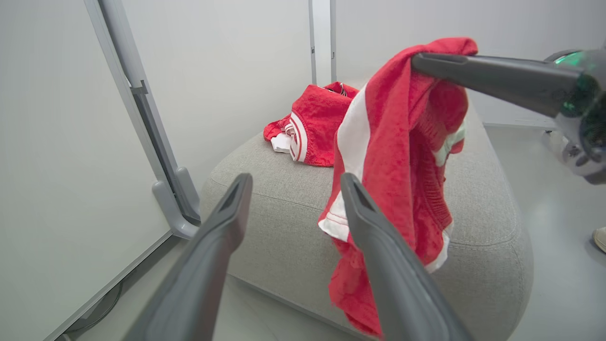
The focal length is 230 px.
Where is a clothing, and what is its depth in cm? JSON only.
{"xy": [310, 124], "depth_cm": 39.5}
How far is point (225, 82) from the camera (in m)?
0.802
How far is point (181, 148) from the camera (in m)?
0.693
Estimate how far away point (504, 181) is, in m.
0.342
